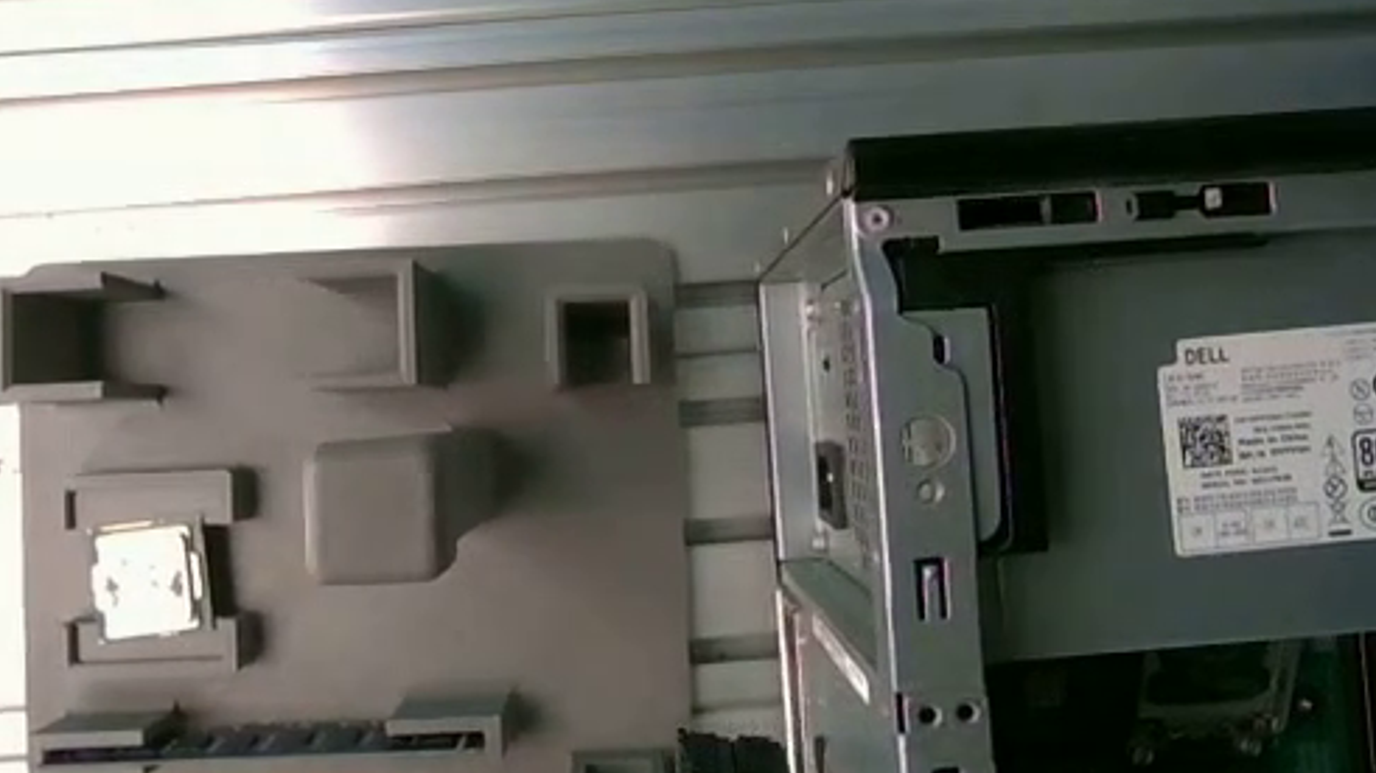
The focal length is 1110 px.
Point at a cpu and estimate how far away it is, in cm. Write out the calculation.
Position in the image: (149, 578)
Edge pixels: (141, 525), (153, 636)
Span in the image = √((153 - 141)² + (636 - 525)²) = 112 px
Real span ≈ 3.6 cm
Distance from the camera = focal length × real span / span in the image = 1110 × 3.6 / 112 = 35.7 cm
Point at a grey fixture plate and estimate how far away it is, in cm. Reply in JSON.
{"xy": [522, 589], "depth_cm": 36.7}
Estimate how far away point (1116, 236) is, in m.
0.21
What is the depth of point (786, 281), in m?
0.36
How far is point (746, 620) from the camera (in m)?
0.37
